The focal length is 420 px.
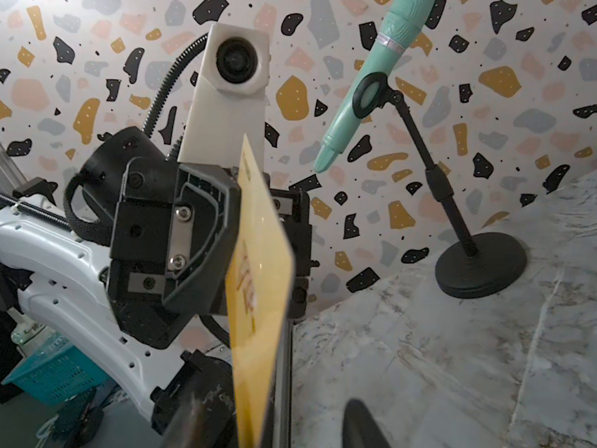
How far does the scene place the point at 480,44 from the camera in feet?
2.099

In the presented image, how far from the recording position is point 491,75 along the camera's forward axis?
654 millimetres

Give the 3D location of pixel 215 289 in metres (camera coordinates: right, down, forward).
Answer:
(-0.034, 0.024, 0.173)

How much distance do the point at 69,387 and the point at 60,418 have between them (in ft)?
0.233

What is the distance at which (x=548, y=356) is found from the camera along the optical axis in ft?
1.436

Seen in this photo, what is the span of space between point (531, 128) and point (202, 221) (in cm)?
65.2

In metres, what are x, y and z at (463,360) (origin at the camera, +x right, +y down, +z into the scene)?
(0.177, 0.136, 0.487)

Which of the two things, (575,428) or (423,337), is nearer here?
(575,428)

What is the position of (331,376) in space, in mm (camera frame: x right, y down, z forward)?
(41, 183, 577)

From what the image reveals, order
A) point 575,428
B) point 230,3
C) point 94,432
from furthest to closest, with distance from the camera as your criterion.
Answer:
point 94,432, point 230,3, point 575,428

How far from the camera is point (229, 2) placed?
2.060ft

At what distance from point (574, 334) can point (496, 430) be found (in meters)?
0.122

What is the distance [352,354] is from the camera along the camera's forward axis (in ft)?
1.934

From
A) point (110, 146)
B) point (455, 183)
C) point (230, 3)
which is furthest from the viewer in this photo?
point (455, 183)

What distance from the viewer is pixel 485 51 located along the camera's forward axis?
0.642 m

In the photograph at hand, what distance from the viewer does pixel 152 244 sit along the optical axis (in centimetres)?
21.1

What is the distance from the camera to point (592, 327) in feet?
1.438

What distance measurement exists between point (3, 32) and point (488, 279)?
0.808m

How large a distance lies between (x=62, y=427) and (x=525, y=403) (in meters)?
0.759

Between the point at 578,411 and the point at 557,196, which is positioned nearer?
the point at 578,411

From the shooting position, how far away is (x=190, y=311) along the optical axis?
0.186 m

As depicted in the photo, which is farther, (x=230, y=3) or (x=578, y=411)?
(x=230, y=3)
